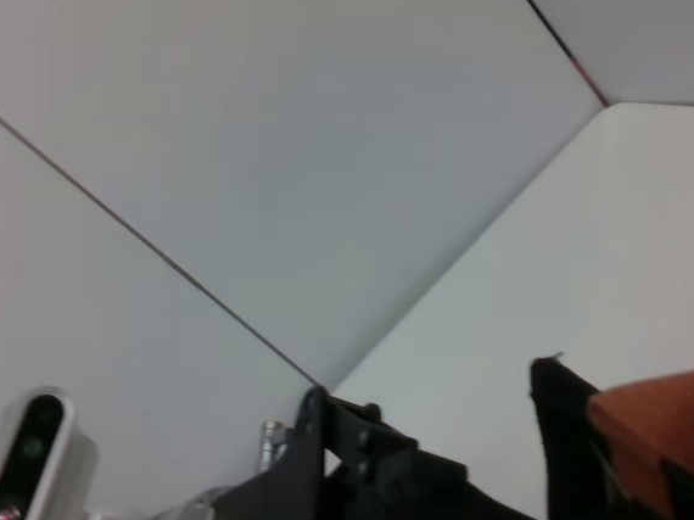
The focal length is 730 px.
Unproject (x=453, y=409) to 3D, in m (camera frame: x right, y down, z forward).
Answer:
(0.085, 0.119, 0.587)

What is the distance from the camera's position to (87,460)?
1.062 feet

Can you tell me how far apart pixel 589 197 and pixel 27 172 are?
47.3cm

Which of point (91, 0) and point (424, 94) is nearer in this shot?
point (91, 0)

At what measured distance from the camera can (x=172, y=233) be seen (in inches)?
25.24

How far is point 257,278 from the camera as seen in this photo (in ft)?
2.23

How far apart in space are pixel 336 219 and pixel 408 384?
0.539ft

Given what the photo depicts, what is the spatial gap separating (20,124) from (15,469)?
0.36 m

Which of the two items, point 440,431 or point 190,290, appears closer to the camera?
point 440,431

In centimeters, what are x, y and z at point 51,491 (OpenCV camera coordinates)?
(-12.1, 9.5, 30.5)

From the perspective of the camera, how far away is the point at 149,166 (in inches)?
24.36

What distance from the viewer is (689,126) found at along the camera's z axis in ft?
2.06

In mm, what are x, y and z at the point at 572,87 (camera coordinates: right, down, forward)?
(220, -168, 723)

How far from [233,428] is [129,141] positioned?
0.946 feet

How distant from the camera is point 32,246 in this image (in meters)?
0.61

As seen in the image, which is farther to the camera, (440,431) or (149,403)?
(149,403)

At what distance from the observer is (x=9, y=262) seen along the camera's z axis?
605 millimetres

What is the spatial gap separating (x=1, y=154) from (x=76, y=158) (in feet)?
0.18

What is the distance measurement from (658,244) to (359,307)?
0.28 m

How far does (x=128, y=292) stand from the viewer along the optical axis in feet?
2.11

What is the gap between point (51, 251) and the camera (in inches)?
24.16
